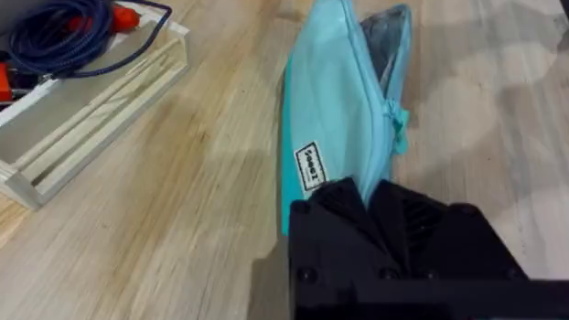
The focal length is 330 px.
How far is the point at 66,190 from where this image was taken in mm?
238

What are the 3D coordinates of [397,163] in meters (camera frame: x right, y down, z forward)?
(0.103, 0.003, 0.305)

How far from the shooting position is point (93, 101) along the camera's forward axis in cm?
26.9

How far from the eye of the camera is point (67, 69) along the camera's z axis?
0.789 ft

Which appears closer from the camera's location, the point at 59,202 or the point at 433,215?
the point at 433,215

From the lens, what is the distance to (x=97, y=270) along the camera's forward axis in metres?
0.213

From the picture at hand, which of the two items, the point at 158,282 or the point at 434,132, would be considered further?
the point at 434,132

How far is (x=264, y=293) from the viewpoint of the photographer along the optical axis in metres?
0.222

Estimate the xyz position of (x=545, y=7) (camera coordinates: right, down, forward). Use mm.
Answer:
(420, -245, 539)

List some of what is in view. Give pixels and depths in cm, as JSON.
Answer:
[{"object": "bag", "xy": [327, 113], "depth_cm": 23.0}, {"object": "tray", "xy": [85, 95], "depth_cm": 26.2}]

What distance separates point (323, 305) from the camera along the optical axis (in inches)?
3.78

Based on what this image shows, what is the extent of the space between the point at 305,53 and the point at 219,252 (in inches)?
6.45

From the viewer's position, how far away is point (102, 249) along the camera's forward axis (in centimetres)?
22.0

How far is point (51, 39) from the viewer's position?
26.2 centimetres

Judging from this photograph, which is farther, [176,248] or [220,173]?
[220,173]

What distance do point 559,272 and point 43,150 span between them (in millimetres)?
410

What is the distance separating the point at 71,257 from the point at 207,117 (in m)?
0.147

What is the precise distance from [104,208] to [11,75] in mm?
119
